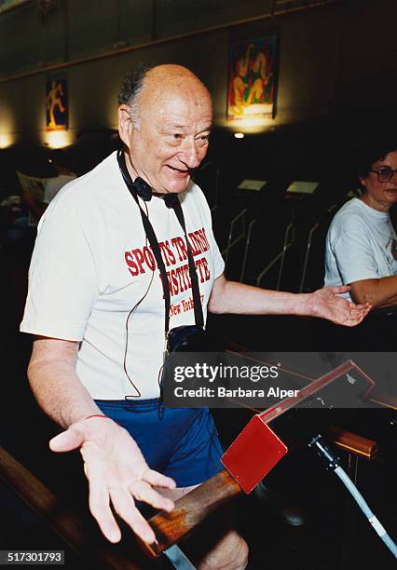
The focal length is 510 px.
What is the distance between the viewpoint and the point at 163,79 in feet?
4.29

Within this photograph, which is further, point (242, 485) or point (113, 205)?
point (113, 205)

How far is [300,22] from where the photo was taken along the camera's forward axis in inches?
274

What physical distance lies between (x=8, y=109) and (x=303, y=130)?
9.72 m

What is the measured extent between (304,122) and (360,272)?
5.58m

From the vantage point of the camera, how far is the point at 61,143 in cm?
1188

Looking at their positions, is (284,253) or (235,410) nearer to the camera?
(235,410)

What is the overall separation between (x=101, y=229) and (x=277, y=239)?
588cm

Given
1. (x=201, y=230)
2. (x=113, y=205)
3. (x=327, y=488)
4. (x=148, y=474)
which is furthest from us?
(x=327, y=488)

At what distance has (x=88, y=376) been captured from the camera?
1.38 m

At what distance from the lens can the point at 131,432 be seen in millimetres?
1420

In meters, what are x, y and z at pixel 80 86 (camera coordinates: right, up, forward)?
(-2.55, 4.30, 11.02)

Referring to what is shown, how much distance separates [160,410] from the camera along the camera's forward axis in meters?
1.43

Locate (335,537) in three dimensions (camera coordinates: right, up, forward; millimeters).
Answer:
(571, -1051, 2117)

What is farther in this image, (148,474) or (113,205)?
(113,205)

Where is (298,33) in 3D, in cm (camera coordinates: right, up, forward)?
(137, 344, 699)

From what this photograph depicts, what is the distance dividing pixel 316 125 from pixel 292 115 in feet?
1.44

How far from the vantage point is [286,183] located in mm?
7043

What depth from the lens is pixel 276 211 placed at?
22.5 feet

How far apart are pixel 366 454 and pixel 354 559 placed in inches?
35.6

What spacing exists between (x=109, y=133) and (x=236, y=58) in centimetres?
329

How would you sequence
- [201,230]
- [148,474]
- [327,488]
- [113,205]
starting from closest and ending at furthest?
[148,474], [113,205], [201,230], [327,488]

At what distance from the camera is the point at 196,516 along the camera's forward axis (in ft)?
2.37
